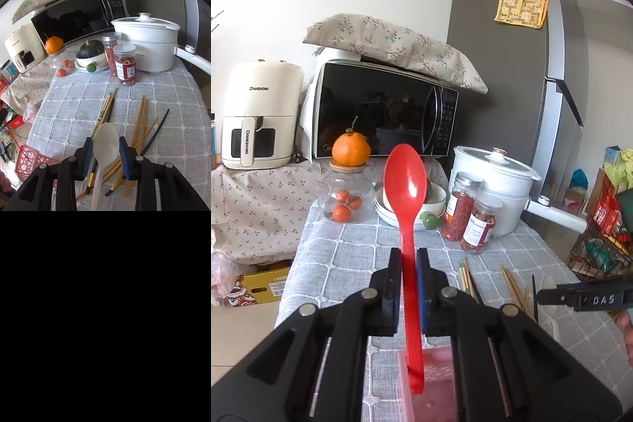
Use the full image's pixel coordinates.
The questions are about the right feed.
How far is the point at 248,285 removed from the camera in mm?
382

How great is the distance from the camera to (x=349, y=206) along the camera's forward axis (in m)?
0.46

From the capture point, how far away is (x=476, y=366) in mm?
44

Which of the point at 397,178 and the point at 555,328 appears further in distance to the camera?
the point at 555,328

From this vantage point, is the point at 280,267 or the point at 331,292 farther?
the point at 280,267

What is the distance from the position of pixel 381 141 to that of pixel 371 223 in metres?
0.23

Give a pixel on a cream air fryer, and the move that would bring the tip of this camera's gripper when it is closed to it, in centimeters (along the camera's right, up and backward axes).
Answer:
(261,114), offset (-36.6, 25.8, -18.4)

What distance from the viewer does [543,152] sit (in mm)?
564

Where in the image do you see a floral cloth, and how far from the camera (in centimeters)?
(395,45), 37.1 centimeters

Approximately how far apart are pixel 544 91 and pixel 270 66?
0.82 m

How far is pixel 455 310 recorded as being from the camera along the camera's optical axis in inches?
2.83

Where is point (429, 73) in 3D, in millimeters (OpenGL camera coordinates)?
(27, 389, -472)

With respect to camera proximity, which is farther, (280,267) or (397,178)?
(280,267)

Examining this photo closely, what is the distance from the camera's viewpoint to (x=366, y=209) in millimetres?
478

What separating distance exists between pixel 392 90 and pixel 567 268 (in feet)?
2.10

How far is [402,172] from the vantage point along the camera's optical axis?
0.17 metres

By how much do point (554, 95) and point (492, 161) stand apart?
378mm

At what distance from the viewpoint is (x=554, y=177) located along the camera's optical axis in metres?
0.69

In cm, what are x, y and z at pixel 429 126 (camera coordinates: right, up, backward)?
(2.6, 26.2, -58.5)

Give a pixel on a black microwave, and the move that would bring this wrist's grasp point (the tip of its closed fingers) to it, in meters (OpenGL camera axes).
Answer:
(385,110), offset (-0.086, 0.296, -0.345)
